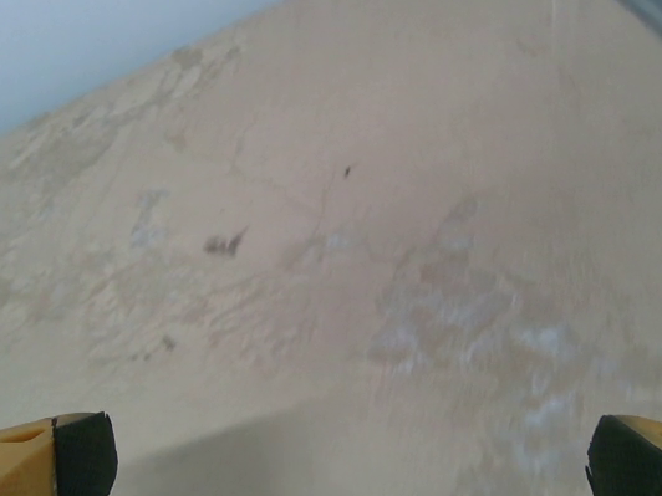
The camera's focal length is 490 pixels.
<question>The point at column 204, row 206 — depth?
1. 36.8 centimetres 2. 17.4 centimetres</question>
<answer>1</answer>
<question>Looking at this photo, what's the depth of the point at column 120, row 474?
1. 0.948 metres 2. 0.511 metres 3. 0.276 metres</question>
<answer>3</answer>
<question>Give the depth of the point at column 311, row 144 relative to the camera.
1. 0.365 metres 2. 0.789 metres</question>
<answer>1</answer>
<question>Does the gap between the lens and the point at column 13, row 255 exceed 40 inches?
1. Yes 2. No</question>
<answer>2</answer>
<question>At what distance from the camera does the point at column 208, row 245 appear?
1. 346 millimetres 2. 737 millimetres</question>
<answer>1</answer>
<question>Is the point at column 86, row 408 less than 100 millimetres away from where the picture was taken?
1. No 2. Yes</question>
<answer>1</answer>
